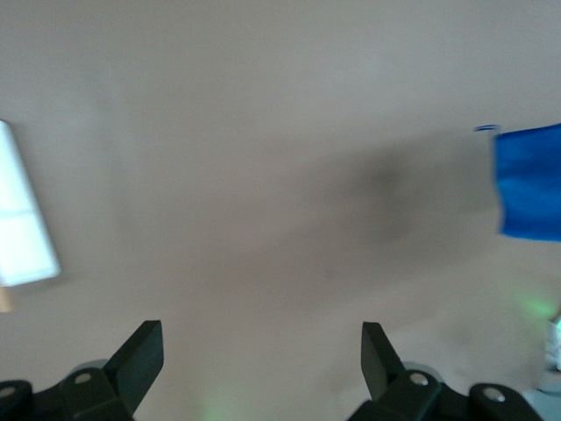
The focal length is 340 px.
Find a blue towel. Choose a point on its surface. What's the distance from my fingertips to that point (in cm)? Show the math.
Where the fingertips would meet: pixel (261, 342), depth: about 16.4 cm
Blue towel: pixel (527, 153), depth: about 50.4 cm
Forward = object depth - fingertip depth = 50.4 - 16.4 = 34.0 cm
Right of the fingertips: about 37.6 cm
Down from the fingertips: about -15.3 cm
Straight-line distance = sqrt(forward^2 + right^2 + down^2) = sqrt(34.0^2 + 37.6^2 + (-15.3)^2) = 53.0 cm
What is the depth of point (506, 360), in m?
0.861
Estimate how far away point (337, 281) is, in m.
0.673
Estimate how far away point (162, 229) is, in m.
0.559
